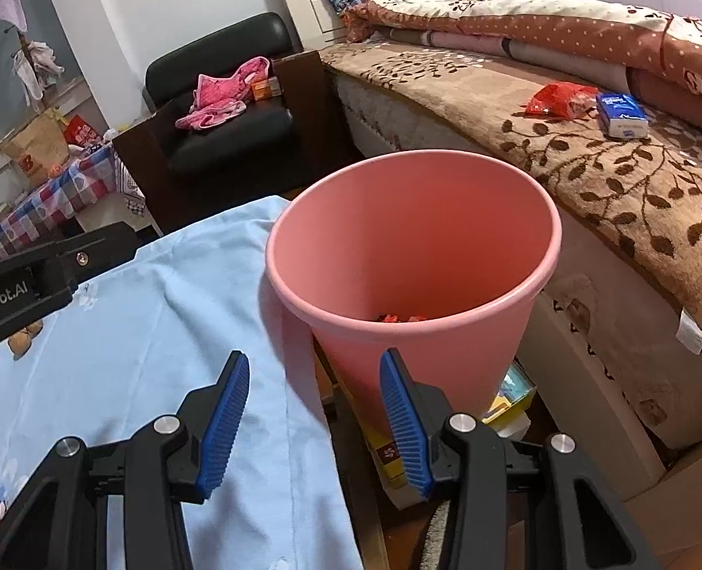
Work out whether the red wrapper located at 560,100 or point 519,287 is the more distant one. The red wrapper located at 560,100
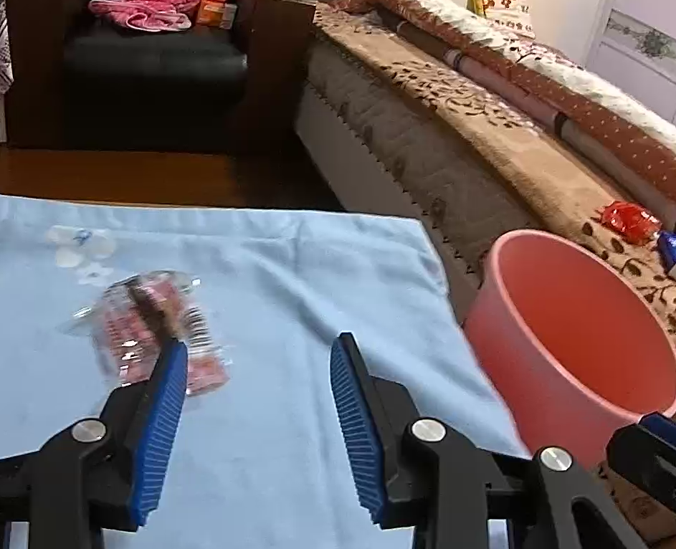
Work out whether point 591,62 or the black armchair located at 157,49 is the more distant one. Point 591,62
